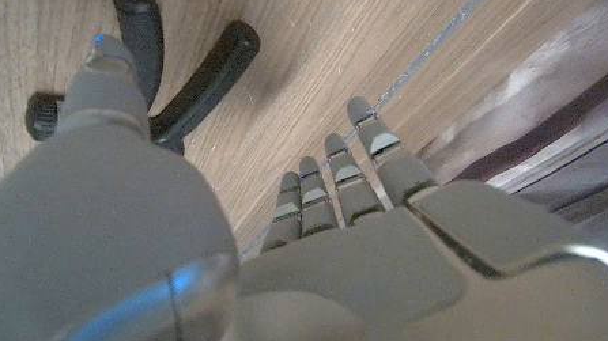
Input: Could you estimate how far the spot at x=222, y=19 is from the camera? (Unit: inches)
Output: 7.2 inches or so.
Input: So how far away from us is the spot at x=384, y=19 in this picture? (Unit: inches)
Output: Roughly 9.9 inches.
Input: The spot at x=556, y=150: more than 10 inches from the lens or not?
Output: Yep.
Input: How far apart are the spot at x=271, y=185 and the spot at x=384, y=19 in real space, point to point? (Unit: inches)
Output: Estimated: 9.4 inches.
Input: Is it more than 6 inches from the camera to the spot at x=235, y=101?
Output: Yep.
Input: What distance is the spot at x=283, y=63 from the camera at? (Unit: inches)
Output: I'd say 9.4 inches.
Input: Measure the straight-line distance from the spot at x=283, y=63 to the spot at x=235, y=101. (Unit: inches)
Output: Looks like 1.9 inches.
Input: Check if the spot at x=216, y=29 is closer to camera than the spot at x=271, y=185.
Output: Yep.
